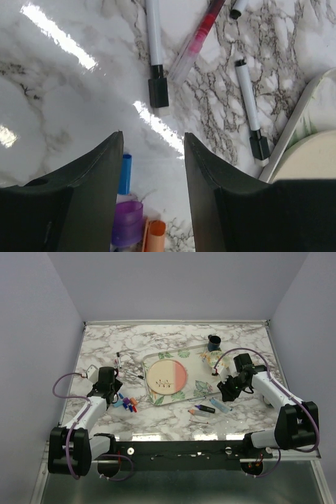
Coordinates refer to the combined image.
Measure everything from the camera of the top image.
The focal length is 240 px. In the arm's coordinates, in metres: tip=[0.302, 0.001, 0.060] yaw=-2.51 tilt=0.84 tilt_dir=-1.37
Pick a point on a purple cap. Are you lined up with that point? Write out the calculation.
Purple cap: pixel (127, 223)
Going straight down, the gripper lands at: (131, 125)
Error right in the image ≈ -0.008 m
Error up in the image ≈ -0.076 m
Image right, in the arm's axes = (cos(yaw), sin(yaw)) = (cos(-2.51), sin(-2.51)) = (-0.807, -0.590)
Image up, in the arm's axes = (-sin(yaw), cos(yaw)) = (0.590, -0.807)
Move = error right × image right + error up × image up = -0.008 × (-0.807, -0.590) + (-0.076) × (0.590, -0.807) = (-0.038, 0.066) m
New position = tip + move = (0.302, 0.001) + (-0.038, 0.066) = (0.264, 0.067) m
Distance to move = √((-0.038)² + 0.066²) = 0.076 m
Lined up (within 0.02 m)? 0.076 ≥ 0.02, so no
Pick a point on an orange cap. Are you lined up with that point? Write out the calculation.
Orange cap: pixel (155, 237)
Going straight down, the gripper lands at: (131, 125)
Error right in the image ≈ 0.013 m
Error up in the image ≈ -0.091 m
Image right, in the arm's axes = (cos(yaw), sin(yaw)) = (cos(-2.51), sin(-2.51)) = (-0.807, -0.590)
Image up, in the arm's axes = (-sin(yaw), cos(yaw)) = (0.590, -0.807)
Move = error right × image right + error up × image up = 0.013 × (-0.807, -0.590) + (-0.091) × (0.590, -0.807) = (-0.064, 0.066) m
New position = tip + move = (0.302, 0.001) + (-0.064, 0.066) = (0.238, 0.067) m
Distance to move = √((-0.064)² + 0.066²) = 0.092 m
Lined up (within 0.02 m)? 0.092 ≥ 0.02, so no
